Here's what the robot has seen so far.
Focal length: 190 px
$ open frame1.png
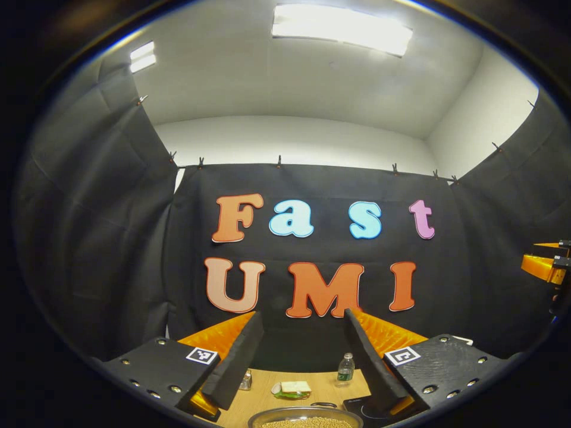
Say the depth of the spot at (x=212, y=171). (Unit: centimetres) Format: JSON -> {"estimate_cm": 108.6}
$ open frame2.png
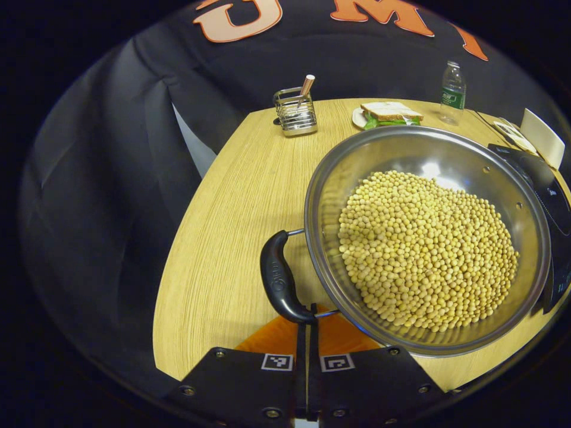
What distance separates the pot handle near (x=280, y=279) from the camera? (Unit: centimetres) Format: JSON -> {"estimate_cm": 11.5}
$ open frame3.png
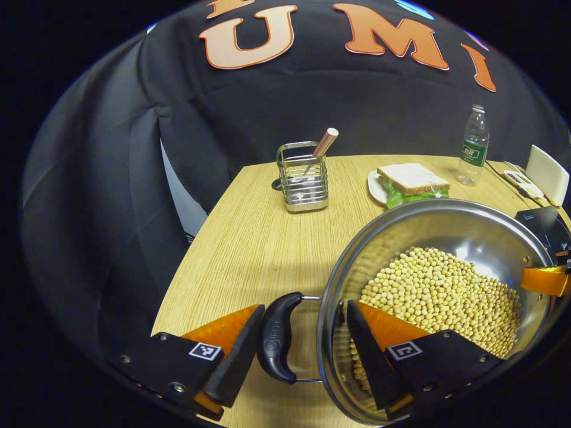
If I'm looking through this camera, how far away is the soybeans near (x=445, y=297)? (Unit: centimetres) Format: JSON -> {"estimate_cm": 11.4}
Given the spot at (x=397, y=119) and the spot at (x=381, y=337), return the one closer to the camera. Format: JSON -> {"estimate": "spot at (x=381, y=337)"}
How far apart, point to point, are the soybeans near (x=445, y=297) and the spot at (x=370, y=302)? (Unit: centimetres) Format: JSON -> {"estimate_cm": 8.0}
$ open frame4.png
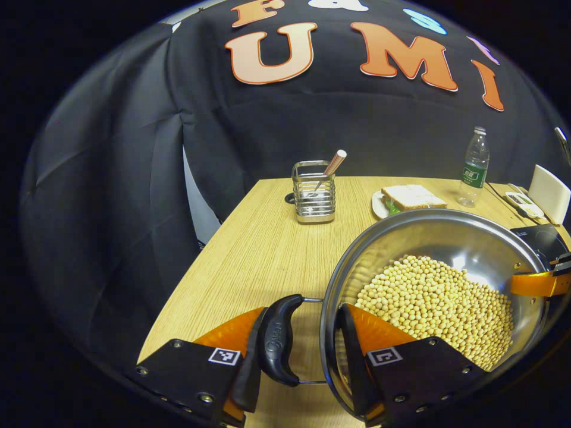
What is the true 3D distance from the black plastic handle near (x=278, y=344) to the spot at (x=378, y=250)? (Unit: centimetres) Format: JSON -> {"estimate_cm": 13.5}
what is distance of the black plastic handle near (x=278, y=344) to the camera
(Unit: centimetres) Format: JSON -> {"estimate_cm": 8.2}
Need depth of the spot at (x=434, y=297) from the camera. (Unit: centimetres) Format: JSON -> {"estimate_cm": 12.9}
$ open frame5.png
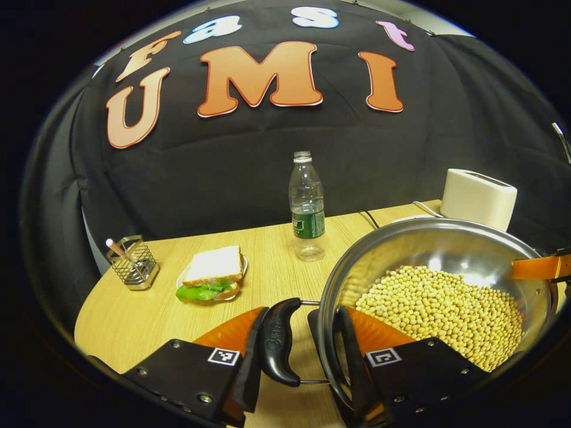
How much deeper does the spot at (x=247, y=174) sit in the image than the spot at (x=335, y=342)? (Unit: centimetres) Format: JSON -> {"estimate_cm": 37.3}
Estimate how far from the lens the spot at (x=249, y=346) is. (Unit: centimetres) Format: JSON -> {"estimate_cm": 7.5}
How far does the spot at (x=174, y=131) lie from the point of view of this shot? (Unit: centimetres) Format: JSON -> {"estimate_cm": 38.4}
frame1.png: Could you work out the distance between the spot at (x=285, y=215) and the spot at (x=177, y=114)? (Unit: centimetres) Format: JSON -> {"estimate_cm": 263.8}
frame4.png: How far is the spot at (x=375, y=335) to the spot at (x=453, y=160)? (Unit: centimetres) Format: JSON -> {"estimate_cm": 61.1}
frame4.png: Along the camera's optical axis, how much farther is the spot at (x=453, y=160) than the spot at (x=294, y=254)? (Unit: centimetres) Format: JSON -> {"estimate_cm": 12.3}
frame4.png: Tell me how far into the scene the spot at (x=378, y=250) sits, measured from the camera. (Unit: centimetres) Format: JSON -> {"estimate_cm": 16.6}
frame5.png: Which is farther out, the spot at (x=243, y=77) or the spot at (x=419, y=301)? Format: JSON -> {"estimate": "spot at (x=243, y=77)"}
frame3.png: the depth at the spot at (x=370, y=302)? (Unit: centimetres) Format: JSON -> {"estimate_cm": 14.2}
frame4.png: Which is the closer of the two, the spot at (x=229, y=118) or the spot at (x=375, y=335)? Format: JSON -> {"estimate": "spot at (x=375, y=335)"}
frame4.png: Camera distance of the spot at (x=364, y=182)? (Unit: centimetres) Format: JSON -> {"estimate_cm": 44.2}
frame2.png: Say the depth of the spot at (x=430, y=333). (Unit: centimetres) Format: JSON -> {"estimate_cm": 8.4}
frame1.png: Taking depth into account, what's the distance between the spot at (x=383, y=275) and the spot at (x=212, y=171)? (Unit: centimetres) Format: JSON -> {"estimate_cm": 113.5}
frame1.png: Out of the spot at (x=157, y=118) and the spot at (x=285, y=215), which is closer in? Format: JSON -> {"estimate": "spot at (x=285, y=215)"}
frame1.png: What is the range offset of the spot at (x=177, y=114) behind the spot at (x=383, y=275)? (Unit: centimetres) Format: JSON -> {"estimate_cm": 139.0}
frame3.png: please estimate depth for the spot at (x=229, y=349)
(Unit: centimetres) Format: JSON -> {"estimate_cm": 6.9}
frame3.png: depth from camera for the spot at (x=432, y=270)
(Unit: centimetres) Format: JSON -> {"estimate_cm": 14.5}
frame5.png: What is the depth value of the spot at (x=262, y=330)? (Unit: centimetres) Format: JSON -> {"estimate_cm": 9.3}
